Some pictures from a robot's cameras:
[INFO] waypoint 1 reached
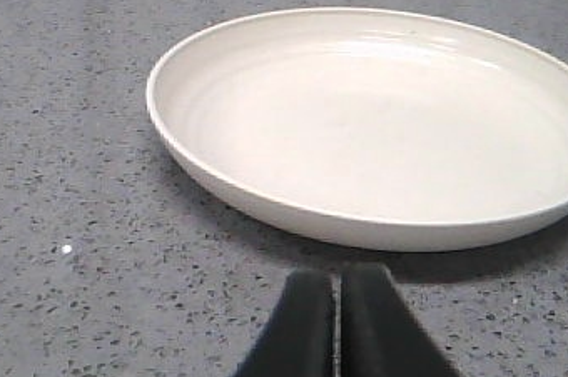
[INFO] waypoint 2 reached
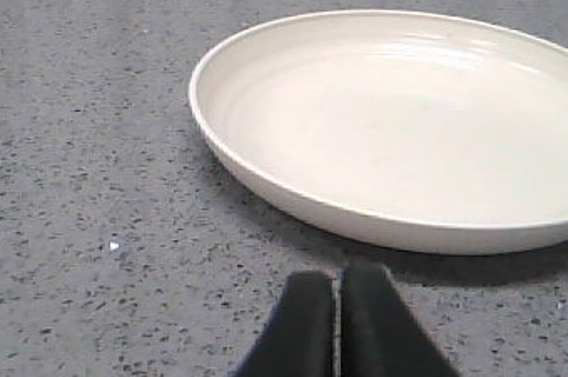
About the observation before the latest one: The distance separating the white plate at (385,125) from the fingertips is 9.8 inches.
